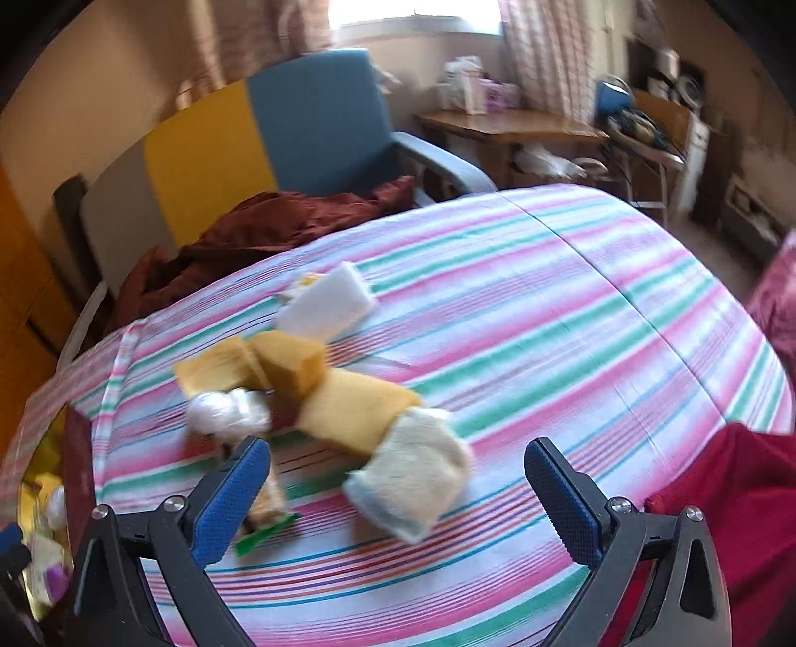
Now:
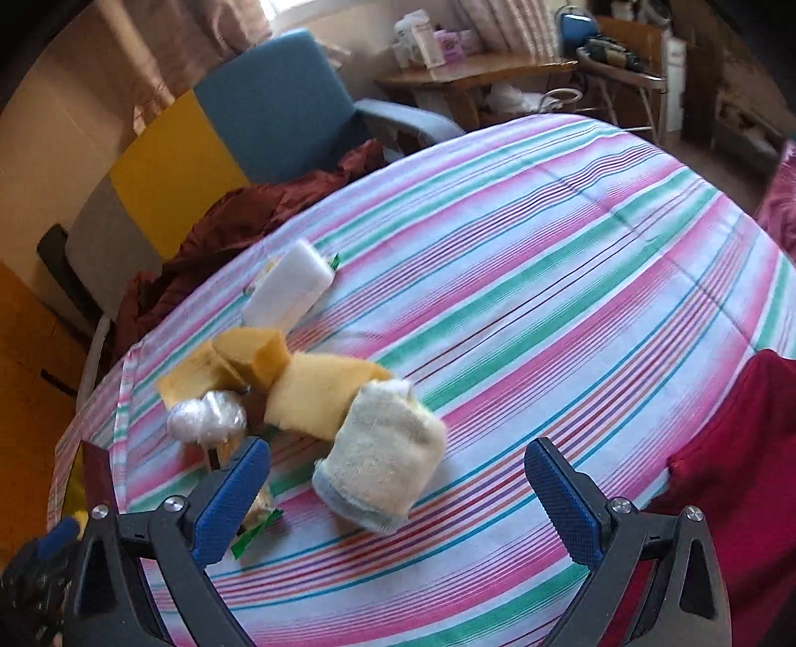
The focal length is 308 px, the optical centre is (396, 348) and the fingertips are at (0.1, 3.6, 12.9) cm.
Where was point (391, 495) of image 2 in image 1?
[427, 509]
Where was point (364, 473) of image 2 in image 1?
[406, 486]
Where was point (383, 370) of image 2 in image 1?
[420, 398]
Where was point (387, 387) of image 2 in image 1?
[431, 414]
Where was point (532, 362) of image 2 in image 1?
[543, 410]
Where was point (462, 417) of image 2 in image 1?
[482, 449]
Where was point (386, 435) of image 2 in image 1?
[429, 455]
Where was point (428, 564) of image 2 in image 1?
[440, 574]
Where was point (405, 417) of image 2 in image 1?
[446, 442]
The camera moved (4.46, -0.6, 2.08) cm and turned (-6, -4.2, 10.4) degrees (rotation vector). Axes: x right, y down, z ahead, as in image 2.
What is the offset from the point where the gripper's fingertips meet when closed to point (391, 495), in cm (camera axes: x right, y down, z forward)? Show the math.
Match in image 1: (427, 509)
Lens distortion: too large to triangulate
Depth by eye ≈ 13.7 cm
Right of the camera ≈ -0.2 cm
Down from the camera ≈ 7.1 cm
Offset = (right, down, depth) − fingertips = (-0.2, 7.1, 13.7) − (0.1, 3.6, 12.9) = (-0.3, 3.5, 0.8) cm
Between the fingers? no
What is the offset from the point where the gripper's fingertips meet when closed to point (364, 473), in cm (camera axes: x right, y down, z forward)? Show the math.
Match in image 1: (406, 486)
Lens distortion: small
With the camera's turn undone = (406, 486) rotated by (6, 4.2, -10.4) degrees = (449, 444)
Disparity in x = 449 − 364 = 85 px
Pixels from centre = 449 − 396 = 53 px
Depth = (focal length × move right − pixels from centre × move ahead) / disparity = (308 × 4.46 − 53 × 2.08) / 85 = (1373.68 − 110.24) / 85 = 1263.44 / 85 = 14.9 cm
Right of the camera ≈ -1.6 cm
Down from the camera ≈ 6.4 cm
Offset = (right, down, depth) − fingertips = (-1.6, 6.4, 14.9) − (0.1, 3.6, 12.9) = (-1.7, 2.8, 2.0) cm
Between the fingers? no
